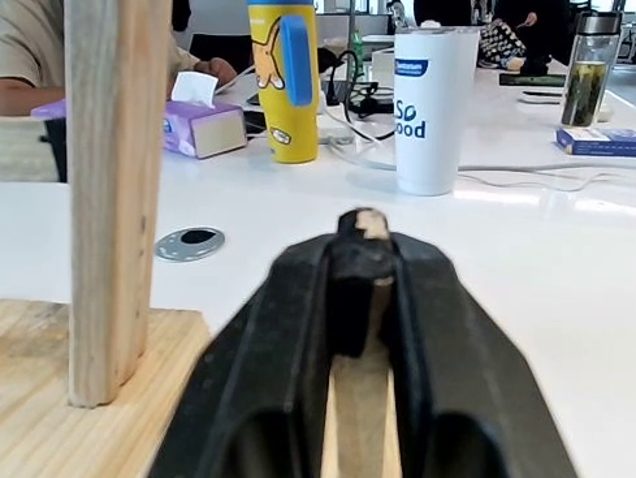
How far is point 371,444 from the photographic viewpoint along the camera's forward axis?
0.092 metres

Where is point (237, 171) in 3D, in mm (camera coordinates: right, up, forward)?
(-99, 84, 498)

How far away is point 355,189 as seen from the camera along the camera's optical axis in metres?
0.431

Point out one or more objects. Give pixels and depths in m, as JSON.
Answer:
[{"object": "short stick", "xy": [360, 401], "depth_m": 0.087}]

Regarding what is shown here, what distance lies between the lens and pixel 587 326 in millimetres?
227

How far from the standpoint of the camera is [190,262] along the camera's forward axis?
12.43 inches

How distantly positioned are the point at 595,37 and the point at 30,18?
112.6 centimetres

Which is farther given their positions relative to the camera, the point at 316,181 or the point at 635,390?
the point at 316,181

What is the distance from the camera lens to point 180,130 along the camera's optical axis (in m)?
0.546

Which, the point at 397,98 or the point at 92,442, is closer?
the point at 92,442

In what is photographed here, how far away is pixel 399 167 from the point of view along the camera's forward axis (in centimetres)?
41.7

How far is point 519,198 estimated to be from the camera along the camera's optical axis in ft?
1.278

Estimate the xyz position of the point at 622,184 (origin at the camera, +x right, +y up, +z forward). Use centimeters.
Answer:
(32.9, 5.9, 40.3)

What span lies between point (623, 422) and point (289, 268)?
194mm

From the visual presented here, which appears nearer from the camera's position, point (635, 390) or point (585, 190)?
point (635, 390)

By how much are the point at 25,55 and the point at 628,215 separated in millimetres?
1150

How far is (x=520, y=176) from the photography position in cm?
43.8

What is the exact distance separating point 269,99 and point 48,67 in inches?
29.59
